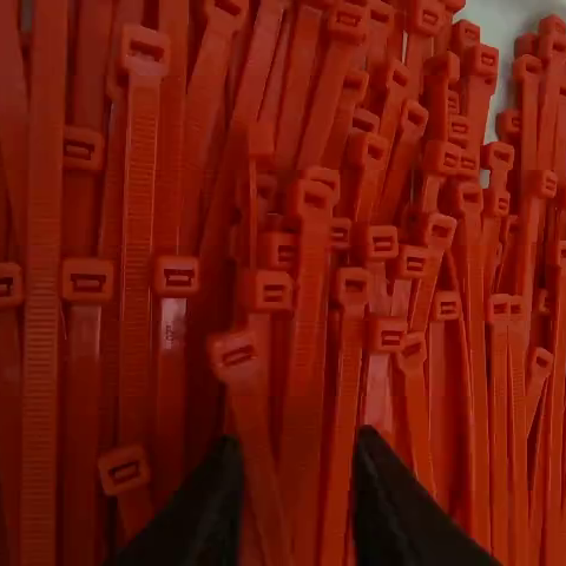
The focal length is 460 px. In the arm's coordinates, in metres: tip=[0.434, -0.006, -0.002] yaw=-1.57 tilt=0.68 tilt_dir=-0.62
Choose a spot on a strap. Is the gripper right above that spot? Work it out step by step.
Strap: pixel (39, 509)
Spot straight below the gripper: (287, 447)
Error right in the picture ≈ -0.047 m
Error up in the picture ≈ -0.007 m
Picture right, in the arm's axes = (cos(yaw), sin(yaw)) = (cos(-1.57), sin(-1.57)) = (0.001, -1.000)
Picture up, in the arm's axes = (-sin(yaw), cos(yaw)) = (1.000, 0.001)
Move = error right * picture right + error up * picture up = -0.047 * (0.001, -1.000) + (-0.007) * (1.000, 0.001) = (-0.007, 0.047) m
Target = tip + move = (0.434, -0.006) + (-0.007, 0.047) = (0.427, 0.041) m
Distance to move = sqrt((-0.007)^2 + 0.047^2) = 0.048 m
Lined up (within 0.02 m)? 0.048 >= 0.02, so no
